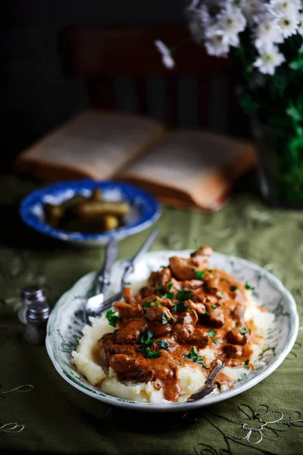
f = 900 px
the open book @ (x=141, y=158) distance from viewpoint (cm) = 138.1
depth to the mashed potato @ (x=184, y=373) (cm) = 87.9
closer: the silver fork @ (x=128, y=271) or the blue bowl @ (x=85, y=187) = silver fork
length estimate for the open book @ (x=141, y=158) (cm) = 34.5
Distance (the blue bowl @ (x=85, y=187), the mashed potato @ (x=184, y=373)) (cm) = 45.9
